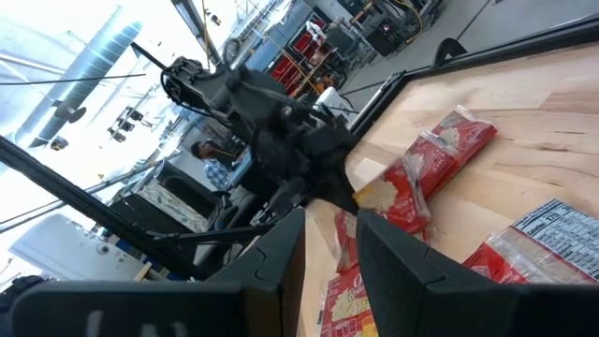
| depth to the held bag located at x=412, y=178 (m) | 0.41 |
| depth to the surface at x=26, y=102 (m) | 3.61 |
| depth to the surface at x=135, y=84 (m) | 4.39 |
